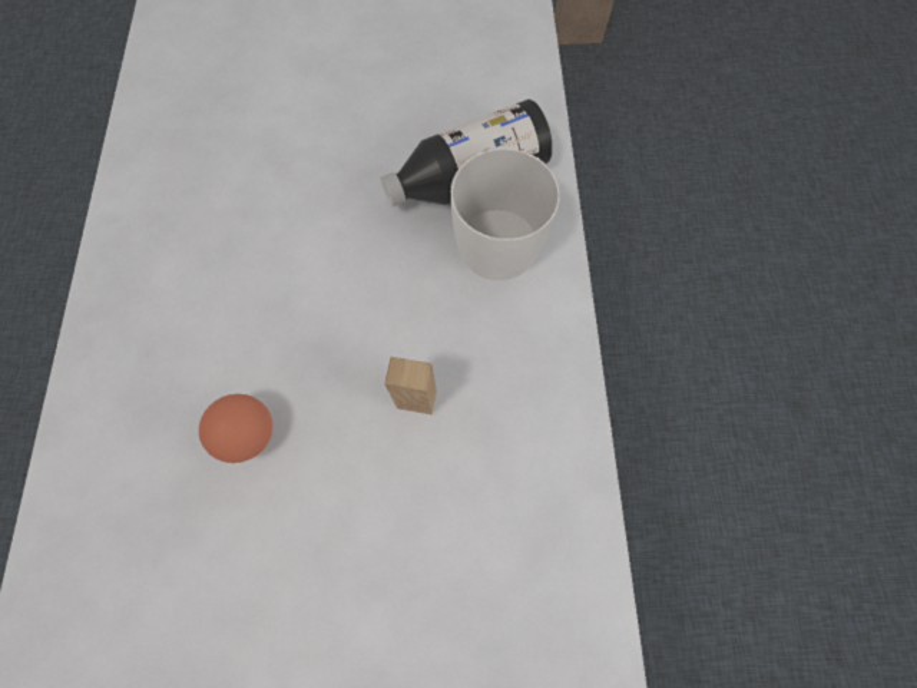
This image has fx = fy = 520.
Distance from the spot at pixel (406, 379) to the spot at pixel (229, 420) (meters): 0.14
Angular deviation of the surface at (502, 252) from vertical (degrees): 2
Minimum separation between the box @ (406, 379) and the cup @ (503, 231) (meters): 0.12
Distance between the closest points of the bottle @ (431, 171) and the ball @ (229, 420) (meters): 0.22
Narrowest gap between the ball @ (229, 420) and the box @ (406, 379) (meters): 0.10
